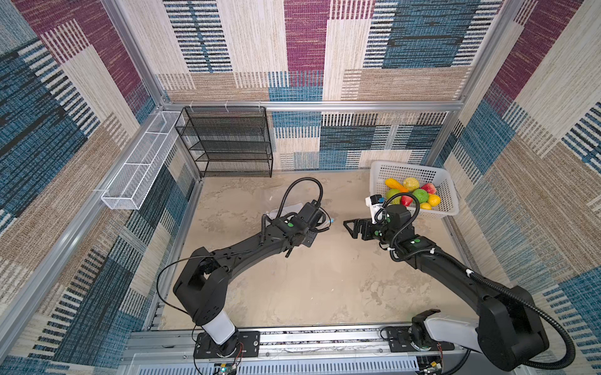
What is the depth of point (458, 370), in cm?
70.2
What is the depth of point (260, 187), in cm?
116.2
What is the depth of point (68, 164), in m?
0.575
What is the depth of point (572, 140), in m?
0.577
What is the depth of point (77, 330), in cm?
59.4
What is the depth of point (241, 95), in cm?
93.9
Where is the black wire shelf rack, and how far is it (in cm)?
(223, 141), 111.5 cm
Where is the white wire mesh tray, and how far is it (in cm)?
(130, 187), 71.9 cm
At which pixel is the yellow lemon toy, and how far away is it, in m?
(434, 200), 1.042 m
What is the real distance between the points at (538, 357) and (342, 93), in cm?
105.8
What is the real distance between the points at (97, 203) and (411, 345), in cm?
98.9
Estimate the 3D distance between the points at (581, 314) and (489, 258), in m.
0.287
